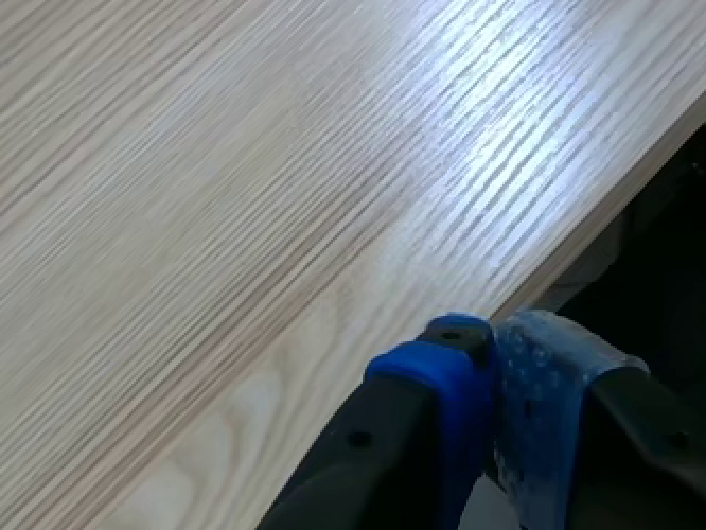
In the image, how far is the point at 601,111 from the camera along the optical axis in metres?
0.215

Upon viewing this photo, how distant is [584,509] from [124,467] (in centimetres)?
14.4

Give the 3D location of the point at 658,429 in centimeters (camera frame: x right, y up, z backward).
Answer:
(3.2, -1.7, -8.5)

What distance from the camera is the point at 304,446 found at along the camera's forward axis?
0.200 metres

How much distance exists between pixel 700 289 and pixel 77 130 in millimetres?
302

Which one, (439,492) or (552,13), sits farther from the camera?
(552,13)

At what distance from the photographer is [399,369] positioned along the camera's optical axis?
0.104 meters

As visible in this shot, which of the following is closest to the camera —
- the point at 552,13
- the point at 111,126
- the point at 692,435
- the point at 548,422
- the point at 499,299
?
the point at 692,435

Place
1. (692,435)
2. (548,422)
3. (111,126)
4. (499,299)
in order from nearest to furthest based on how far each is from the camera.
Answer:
1. (692,435)
2. (548,422)
3. (499,299)
4. (111,126)

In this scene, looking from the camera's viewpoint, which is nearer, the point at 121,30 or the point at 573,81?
the point at 573,81

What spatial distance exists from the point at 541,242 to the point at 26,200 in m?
0.152

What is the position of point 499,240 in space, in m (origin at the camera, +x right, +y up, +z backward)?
(0.037, 0.006, -0.208)

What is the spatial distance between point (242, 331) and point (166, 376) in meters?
0.023

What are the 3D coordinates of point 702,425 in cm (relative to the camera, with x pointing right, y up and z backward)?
(3.8, -1.7, -8.6)

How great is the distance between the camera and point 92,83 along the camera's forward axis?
268 mm

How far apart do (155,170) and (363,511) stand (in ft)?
0.611

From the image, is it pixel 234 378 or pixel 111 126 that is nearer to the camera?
pixel 234 378

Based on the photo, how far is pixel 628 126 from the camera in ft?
0.692

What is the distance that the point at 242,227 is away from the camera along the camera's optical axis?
0.757 feet

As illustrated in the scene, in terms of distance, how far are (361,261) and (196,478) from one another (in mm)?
67

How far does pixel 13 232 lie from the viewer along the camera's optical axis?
252 millimetres

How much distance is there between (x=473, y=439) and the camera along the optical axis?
11.3 centimetres

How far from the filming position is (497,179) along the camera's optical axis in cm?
21.5
